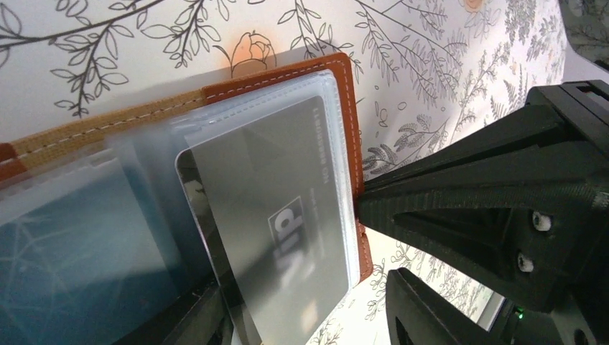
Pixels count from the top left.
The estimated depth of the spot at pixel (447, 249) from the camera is 5 inches.
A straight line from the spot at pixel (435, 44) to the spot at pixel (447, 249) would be 4 inches long.
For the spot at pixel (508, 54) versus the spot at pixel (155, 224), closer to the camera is the spot at pixel (155, 224).
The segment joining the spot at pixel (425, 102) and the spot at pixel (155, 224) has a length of 6 inches.
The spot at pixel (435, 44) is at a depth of 7 inches.
